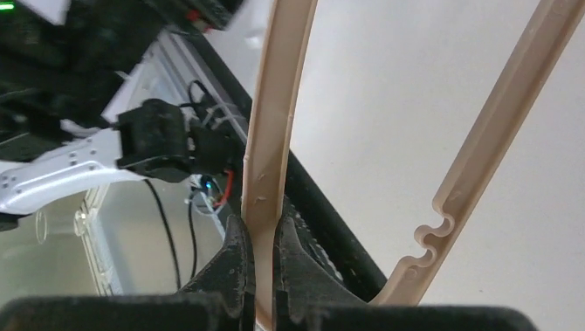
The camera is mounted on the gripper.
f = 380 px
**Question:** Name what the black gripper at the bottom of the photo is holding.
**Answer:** A long tan strip, between its jaws.

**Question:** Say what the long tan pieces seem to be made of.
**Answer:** They seem to be made of smooth tan plastic.

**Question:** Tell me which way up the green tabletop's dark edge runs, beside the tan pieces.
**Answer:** The tabletop is white or pale grey, not green.

**Question:** What's the distance to the beige bar seen at (275,120) from the camera position? Round it.
**Answer:** 5 in.

**Question:** How far is the spot at pixel (425,170) from me, looking through this camera? Round it.
**Answer:** 13 in.

**Question:** In this image, which is closer: the spot at pixel (183,91) or the spot at pixel (577,262)?
**Answer:** The spot at pixel (577,262).

**Question:** Please report the distance between the lens and the spot at pixel (174,229). Round it.
**Answer:** 24 in.

